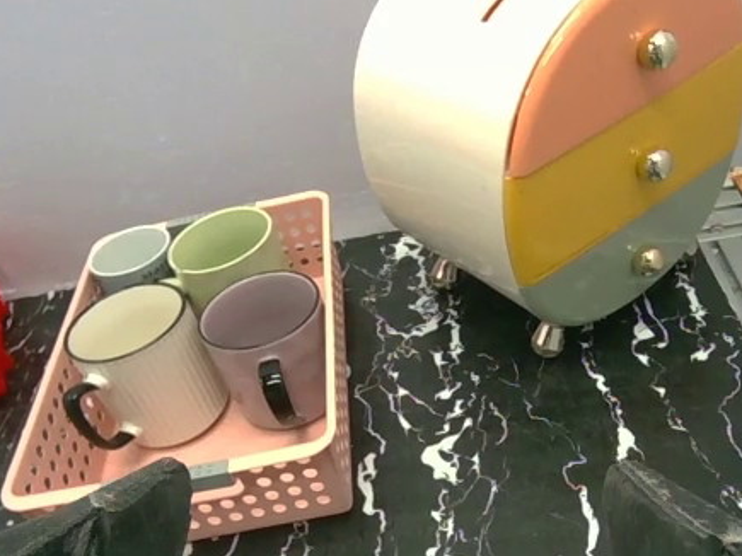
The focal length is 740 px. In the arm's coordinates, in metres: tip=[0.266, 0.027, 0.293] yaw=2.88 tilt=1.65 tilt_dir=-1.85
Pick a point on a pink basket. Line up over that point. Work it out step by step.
Pink basket: at (272, 474)
Where the gripper would land: below the picture
Offset right in the picture ≈ -0.129 m
Offset up in the picture ≈ 0.189 m
Picture right, in the arm's axes = (cos(yaw), sin(yaw)) = (cos(2.88), sin(2.88)) = (-0.966, 0.259)
Picture up, in the arm's axes = (-sin(yaw), cos(yaw)) = (-0.259, -0.966)
Move = offset right * picture right + offset up * picture up = -0.129 * (-0.966, 0.259) + 0.189 * (-0.259, -0.966) = (0.076, -0.216) m
Goal = tip + move = (0.266, 0.027) + (0.076, -0.216) = (0.342, -0.189) m
Length of the move = sqrt(0.076^2 + (-0.216)^2) = 0.229 m
Already lined up (within 0.02 m)? 0.229 >= 0.02, so no
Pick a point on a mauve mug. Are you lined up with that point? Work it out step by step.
Mauve mug: at (261, 323)
Where the gripper would land: below the picture
Offset right in the picture ≈ -0.148 m
Offset up in the picture ≈ 0.313 m
Picture right, in the arm's axes = (cos(yaw), sin(yaw)) = (cos(2.88), sin(2.88)) = (-0.966, 0.259)
Picture up, in the arm's axes = (-sin(yaw), cos(yaw)) = (-0.259, -0.966)
Move = offset right * picture right + offset up * picture up = -0.148 * (-0.966, 0.259) + 0.313 * (-0.259, -0.966) = (0.062, -0.341) m
Goal = tip + move = (0.266, 0.027) + (0.062, -0.341) = (0.328, -0.314) m
Length of the move = sqrt(0.062^2 + (-0.341)^2) = 0.347 m
Lined up (within 0.02 m)? 0.347 >= 0.02, so no
